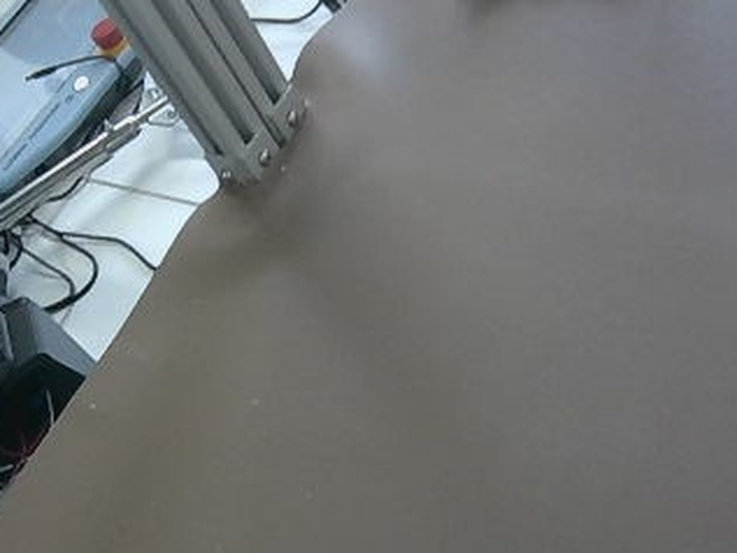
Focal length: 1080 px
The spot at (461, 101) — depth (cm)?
About 63.7 centimeters

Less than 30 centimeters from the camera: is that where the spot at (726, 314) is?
No

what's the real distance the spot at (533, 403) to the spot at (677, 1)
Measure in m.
About 0.260 meters

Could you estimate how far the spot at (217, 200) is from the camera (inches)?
About 26.5 inches

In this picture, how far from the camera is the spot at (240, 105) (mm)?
About 646 millimeters

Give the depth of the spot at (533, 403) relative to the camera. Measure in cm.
About 49.5 centimeters

